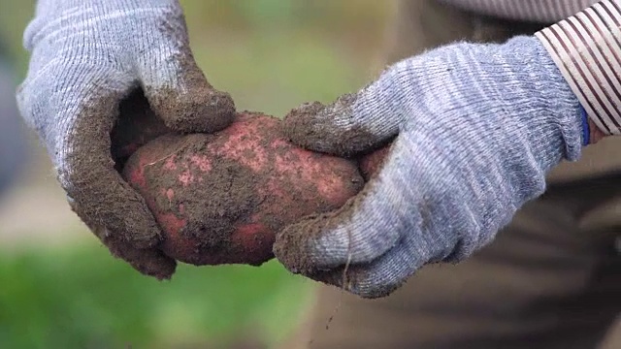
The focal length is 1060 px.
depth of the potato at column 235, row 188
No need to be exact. 56 centimeters
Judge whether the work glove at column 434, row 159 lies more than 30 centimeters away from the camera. Yes
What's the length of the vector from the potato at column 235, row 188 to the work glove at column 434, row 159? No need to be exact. 11 centimeters
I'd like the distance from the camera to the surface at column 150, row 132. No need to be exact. 60 centimeters
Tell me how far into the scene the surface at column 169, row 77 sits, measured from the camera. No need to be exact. 59 centimeters
